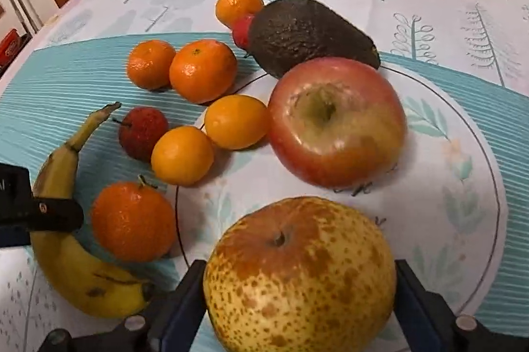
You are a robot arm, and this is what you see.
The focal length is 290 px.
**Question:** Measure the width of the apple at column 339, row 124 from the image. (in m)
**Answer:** 0.061 meters.

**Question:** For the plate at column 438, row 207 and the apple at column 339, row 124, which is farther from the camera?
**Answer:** The plate.

